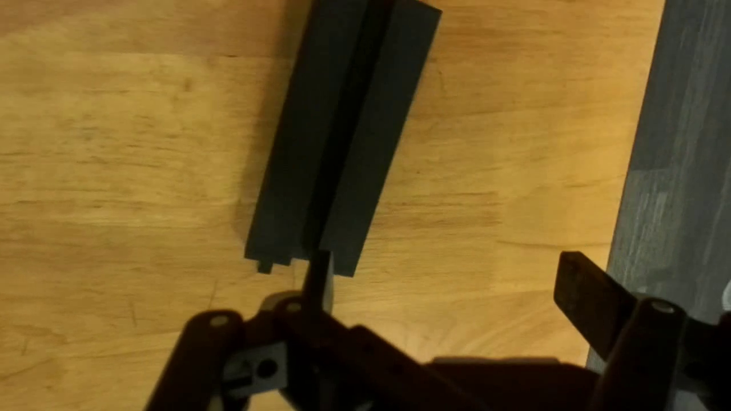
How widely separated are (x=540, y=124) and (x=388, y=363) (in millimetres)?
218

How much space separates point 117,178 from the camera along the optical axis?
21.3cm

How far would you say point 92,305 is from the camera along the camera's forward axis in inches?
9.04

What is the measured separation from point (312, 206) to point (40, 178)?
13.2 cm

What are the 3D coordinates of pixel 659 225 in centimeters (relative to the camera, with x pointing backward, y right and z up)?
(-124.7, 86.8, -5.1)

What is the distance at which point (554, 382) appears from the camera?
0.09m

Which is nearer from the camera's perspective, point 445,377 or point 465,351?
point 445,377

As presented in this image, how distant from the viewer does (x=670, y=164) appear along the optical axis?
118.9 centimetres

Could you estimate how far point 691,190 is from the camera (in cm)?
123.7

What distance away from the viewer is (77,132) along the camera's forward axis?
0.20m

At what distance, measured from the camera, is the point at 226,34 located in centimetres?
20.5

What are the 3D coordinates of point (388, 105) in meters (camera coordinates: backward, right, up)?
(-0.220, 0.011, 0.054)

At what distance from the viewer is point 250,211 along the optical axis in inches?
9.24

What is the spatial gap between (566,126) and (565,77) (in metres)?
0.03

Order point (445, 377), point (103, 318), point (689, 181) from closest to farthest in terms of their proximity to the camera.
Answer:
point (445, 377)
point (103, 318)
point (689, 181)

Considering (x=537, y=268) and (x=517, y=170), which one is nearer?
(x=517, y=170)

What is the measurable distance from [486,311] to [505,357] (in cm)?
4.3

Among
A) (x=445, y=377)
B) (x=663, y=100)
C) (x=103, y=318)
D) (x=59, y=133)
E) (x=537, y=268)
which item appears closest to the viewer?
(x=445, y=377)

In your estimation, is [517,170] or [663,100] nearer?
[517,170]

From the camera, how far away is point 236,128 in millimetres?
219

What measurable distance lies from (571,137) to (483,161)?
0.205ft

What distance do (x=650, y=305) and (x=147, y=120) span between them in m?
0.22

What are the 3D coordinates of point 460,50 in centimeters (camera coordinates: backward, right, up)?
(-23.4, 5.2, 8.8)
